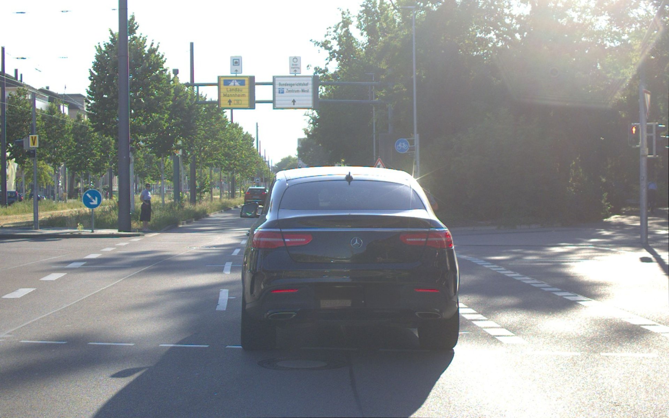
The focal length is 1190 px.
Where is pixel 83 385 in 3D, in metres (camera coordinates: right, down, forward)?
(-1.94, 1.40, 9.30)

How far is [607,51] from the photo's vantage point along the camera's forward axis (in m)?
56.0

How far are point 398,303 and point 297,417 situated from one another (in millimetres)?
1975

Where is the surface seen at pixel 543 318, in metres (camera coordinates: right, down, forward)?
(2.49, 1.33, 14.11)

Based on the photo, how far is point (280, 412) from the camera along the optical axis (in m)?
8.33

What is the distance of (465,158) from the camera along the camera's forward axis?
4473cm

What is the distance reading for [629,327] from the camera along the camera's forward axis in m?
13.2

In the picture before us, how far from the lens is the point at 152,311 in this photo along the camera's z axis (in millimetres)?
14758

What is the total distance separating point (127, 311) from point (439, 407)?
696 cm

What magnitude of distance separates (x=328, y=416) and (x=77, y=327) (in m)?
5.59

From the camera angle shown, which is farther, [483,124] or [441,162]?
[483,124]

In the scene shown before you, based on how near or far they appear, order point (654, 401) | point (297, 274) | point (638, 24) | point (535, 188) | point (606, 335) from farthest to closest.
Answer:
point (638, 24), point (535, 188), point (606, 335), point (297, 274), point (654, 401)

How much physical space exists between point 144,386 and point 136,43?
3185 centimetres

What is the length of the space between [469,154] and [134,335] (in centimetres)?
3396

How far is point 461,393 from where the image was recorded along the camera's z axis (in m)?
9.14

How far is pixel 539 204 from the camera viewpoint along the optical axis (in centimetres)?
4429

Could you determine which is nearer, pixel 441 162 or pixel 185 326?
pixel 185 326

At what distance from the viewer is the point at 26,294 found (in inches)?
664

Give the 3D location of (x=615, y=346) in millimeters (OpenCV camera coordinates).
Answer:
(2809, 1392, 11824)

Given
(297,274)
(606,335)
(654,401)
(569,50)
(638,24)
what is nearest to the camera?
(654,401)

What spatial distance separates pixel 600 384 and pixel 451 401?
1242mm

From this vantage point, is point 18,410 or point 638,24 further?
point 638,24

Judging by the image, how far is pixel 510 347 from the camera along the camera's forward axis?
11.6m
